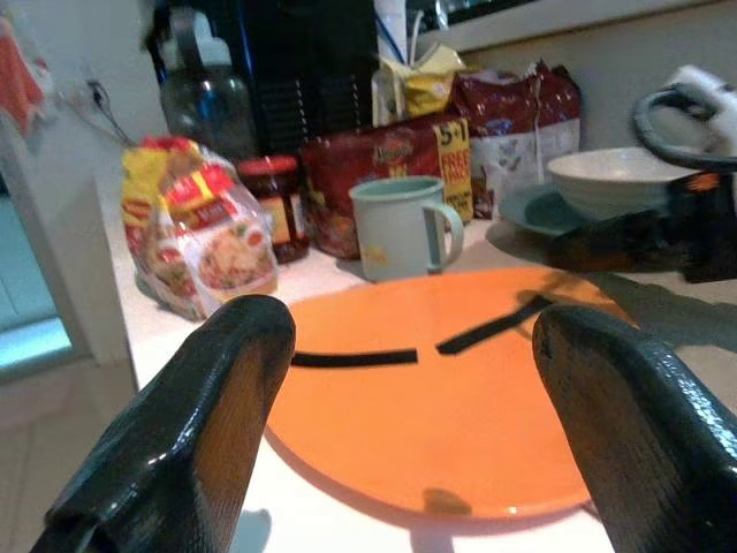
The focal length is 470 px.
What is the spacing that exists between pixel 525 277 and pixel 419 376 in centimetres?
13.0

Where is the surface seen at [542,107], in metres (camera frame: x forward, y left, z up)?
(0.537, -0.195, 0.196)

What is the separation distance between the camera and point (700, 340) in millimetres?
262

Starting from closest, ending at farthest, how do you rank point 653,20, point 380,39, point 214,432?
point 214,432 → point 653,20 → point 380,39

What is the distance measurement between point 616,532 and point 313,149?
0.43m

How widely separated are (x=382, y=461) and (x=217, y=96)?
1.365 feet

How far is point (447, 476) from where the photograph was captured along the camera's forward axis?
0.617 ft

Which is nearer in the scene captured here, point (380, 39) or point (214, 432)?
point (214, 432)

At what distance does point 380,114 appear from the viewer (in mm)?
653

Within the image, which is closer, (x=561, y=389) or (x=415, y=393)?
(x=561, y=389)

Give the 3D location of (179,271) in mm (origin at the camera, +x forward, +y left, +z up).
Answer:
(366, 151, 6)

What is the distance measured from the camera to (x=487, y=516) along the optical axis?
0.545 feet

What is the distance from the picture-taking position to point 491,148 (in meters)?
0.52

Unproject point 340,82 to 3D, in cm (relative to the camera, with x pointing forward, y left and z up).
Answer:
(64.1, 4.5, 26.9)

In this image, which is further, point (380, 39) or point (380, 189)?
point (380, 39)

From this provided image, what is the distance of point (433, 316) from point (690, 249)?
0.15 m

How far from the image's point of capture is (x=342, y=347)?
11.88 inches

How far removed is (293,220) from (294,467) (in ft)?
1.01

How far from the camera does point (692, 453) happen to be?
0.192 feet

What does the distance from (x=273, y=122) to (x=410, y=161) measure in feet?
0.75

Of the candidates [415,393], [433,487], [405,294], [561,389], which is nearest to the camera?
[561,389]

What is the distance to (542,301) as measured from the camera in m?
0.32

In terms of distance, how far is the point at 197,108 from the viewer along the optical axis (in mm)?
475
